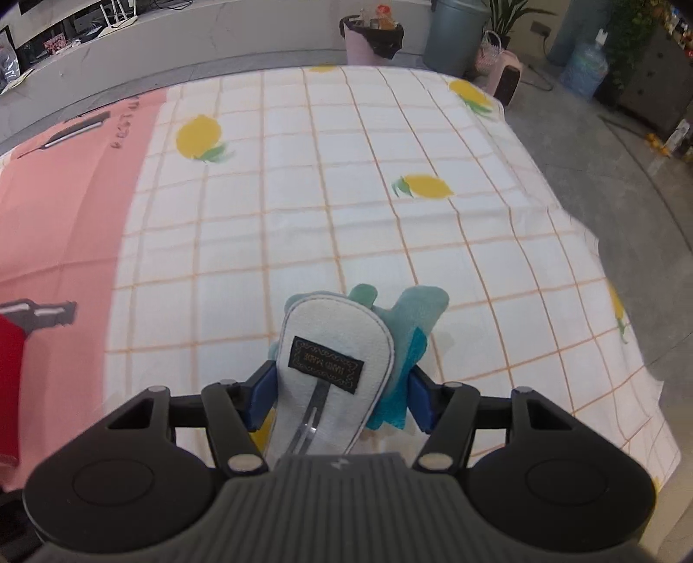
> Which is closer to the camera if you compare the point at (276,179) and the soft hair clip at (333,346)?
the soft hair clip at (333,346)
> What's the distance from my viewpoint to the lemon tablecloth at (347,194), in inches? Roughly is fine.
9 inches
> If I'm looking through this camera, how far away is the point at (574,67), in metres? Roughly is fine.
1.29 metres
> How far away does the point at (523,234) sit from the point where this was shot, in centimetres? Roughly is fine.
23 centimetres
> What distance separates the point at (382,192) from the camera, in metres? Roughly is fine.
0.24 metres
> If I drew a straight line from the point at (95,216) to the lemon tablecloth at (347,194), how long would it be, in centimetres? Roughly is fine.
21 centimetres
